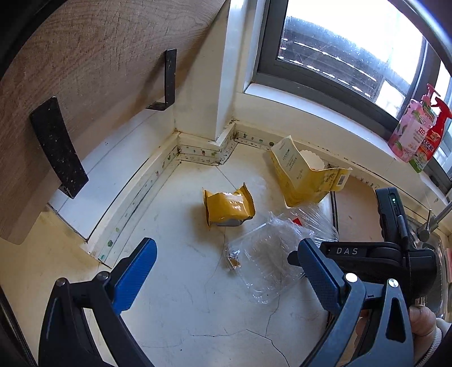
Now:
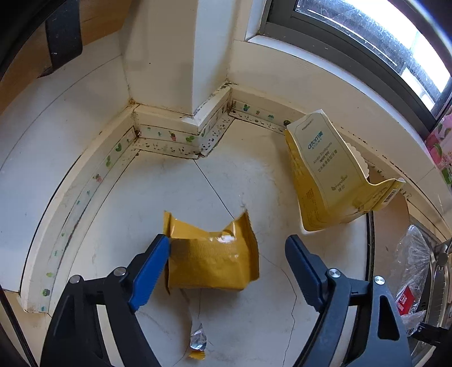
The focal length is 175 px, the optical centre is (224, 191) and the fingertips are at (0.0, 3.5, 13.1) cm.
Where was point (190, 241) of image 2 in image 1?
[219, 193]
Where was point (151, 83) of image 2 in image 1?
[191, 120]
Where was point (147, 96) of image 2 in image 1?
[186, 127]
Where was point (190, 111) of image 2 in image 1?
[214, 137]
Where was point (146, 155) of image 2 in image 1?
[186, 163]
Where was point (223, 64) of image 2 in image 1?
[230, 107]
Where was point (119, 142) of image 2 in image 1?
[169, 154]
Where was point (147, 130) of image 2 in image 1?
[186, 148]
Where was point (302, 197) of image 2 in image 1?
[283, 188]
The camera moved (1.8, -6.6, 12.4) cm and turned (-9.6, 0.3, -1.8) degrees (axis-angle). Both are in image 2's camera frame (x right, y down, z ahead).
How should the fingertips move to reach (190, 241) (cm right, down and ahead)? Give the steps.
Same point in image 1: (219, 193)
Lens distortion: small
Corrected for the turn = (219, 193) rotated by (9.6, -0.3, 1.8) degrees = (218, 163)
Disparity in y = 163 - 241 = -78 px
Pixels from centre = 163 - 191 = -28 px
Depth = (focal length × move down - pixels from centre × move ahead) / disparity = (175 × (-6.6) - (-28) × 12.4) / (-78) = (-1155 - (-347.2)) / (-78) = -807.8 / (-78) = 10.4 cm
Right of the camera ≈ -2.2 cm
Down from the camera ≈ 3.1 cm
From the fingertips = (right, down, depth) - fingertips = (-2.2, 3.1, 10.4) - (0.0, 3.5, 13.1) = (-2.2, -0.4, -2.7) cm
Would closing now pinch that exact spot? maybe
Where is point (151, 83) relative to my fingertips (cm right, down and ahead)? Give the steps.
Same point in image 1: (191, 120)
Lens distortion: too large to triangulate
Depth ≈ 14.0 cm
Right of the camera ≈ -7.4 cm
Down from the camera ≈ -10.8 cm
From the fingertips = (right, down, depth) - fingertips = (-7.4, -10.8, 14.0) - (0.0, 3.5, 13.1) = (-7.4, -14.3, 0.9) cm
Would closing now pinch that exact spot? no
